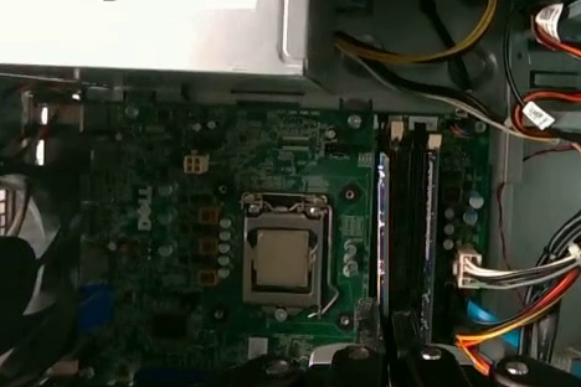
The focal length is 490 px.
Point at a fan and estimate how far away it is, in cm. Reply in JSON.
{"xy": [18, 302], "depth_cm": 20.1}
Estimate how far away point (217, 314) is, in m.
0.290
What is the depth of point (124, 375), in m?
0.291
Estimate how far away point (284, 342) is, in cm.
29.1
